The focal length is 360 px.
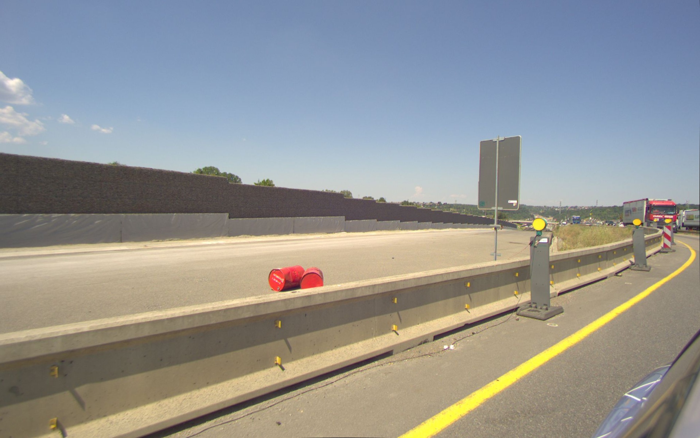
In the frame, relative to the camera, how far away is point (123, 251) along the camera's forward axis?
17.6 metres

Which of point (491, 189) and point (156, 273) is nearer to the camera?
point (491, 189)

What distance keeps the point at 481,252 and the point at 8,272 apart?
21.9m

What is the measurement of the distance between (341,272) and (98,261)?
9.54m

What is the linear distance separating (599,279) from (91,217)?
83.0 feet

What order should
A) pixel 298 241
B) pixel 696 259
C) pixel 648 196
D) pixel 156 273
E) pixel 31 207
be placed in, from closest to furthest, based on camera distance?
pixel 156 273, pixel 696 259, pixel 31 207, pixel 298 241, pixel 648 196

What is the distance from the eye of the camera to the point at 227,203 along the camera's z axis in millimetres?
31317

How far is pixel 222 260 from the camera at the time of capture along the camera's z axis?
49.2 ft

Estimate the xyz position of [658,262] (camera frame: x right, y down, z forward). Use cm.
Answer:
(1040, 152, 1202)

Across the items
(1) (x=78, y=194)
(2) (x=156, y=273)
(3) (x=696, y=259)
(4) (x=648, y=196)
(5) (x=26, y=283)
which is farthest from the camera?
(4) (x=648, y=196)

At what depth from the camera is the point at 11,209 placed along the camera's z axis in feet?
62.0

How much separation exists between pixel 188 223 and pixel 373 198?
3361cm

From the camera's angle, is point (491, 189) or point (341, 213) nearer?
point (491, 189)

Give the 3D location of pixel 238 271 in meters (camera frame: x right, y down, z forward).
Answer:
(-3.64, 1.85, 12.31)

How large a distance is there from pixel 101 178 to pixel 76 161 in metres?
1.66

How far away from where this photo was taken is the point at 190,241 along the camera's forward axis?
24115mm

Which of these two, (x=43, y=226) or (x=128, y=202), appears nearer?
(x=43, y=226)

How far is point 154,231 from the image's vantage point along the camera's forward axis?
1001 inches

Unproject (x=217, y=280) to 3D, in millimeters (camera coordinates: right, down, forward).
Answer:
(-3748, 1849, 10589)

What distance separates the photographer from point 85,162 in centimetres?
2179

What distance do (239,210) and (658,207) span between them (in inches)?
1853

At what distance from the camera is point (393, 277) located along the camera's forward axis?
39.1 feet

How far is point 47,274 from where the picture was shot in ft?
35.6
